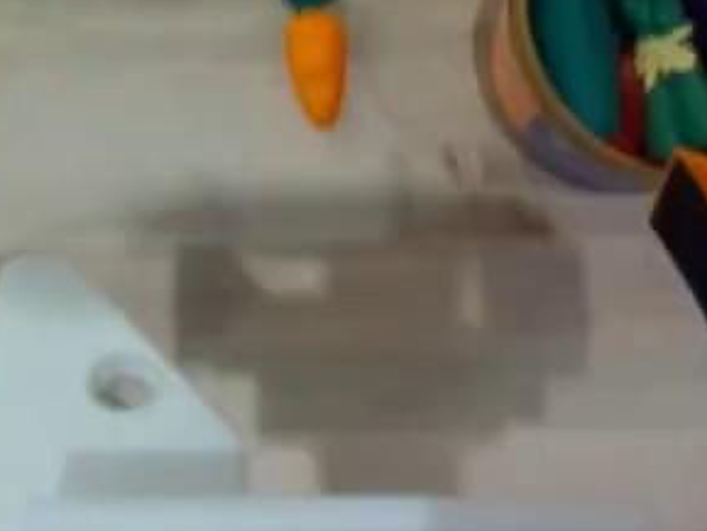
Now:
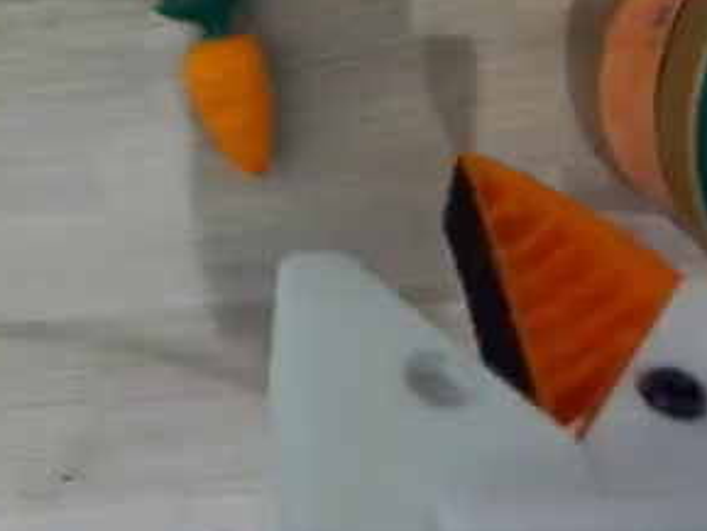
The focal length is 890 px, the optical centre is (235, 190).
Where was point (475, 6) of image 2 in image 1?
[399, 13]
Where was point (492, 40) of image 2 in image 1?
[413, 38]
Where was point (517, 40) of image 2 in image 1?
[432, 38]
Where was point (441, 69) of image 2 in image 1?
[373, 58]
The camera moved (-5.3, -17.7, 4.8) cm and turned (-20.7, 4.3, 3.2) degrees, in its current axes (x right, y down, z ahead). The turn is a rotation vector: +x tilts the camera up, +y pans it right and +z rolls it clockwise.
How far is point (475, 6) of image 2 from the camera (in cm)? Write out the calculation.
Same point in image 1: (399, 13)
Lens distortion: small
Corrected for the turn = (399, 13) rotated by (20.7, -4.3, -3.2) degrees = (329, -369)
Parallax in y = -369 - 6 = -375 px
Pixels from centre = -369 - 190 = -559 px
Depth = (focal length * move down - pixels from centre * move ahead) / parallax = (890 * (-17.7) - (-559) * 4.8) / (-375) = (-15753 - (-2683.2)) / (-375) = -13069.8 / (-375) = 34.9 cm
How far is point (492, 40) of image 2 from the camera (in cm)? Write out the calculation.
Same point in image 1: (413, 38)
Lens distortion: small
Corrected for the turn = (413, 38) rotated by (20.7, -4.3, -3.2) degrees = (344, -337)
Parallax in y = -337 - 40 = -377 px
Pixels from centre = -337 - 190 = -527 px
Depth = (focal length * move down - pixels from centre * move ahead) / parallax = (890 * (-17.7) - (-527) * 4.8) / (-377) = (-15753 - (-2529.6)) / (-377) = -13223.4 / (-377) = 35.1 cm
